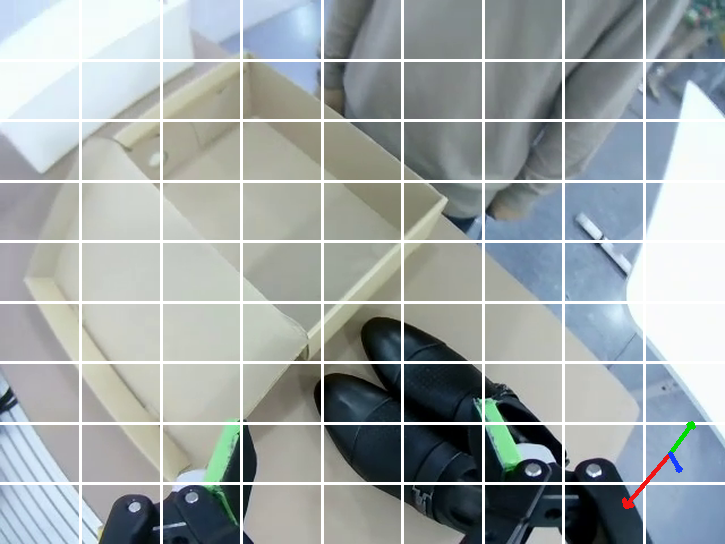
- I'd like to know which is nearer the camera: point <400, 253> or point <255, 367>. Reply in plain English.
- The nearer one is point <255, 367>.
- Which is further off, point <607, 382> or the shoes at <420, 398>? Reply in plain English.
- It's point <607, 382>.
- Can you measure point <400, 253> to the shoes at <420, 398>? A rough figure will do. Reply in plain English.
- About 15 cm apart.
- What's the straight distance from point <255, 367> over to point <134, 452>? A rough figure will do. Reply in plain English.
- Roughly 21 cm.
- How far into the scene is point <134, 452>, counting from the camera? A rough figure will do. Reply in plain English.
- 40 cm, roughly.
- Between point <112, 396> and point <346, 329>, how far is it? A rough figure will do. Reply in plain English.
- approx 29 cm
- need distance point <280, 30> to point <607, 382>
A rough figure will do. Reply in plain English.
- 238 cm or so.
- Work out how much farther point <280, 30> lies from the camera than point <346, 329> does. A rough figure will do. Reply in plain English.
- Depth difference is 157 cm.
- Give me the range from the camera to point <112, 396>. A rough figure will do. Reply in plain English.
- I'd say 39 cm.
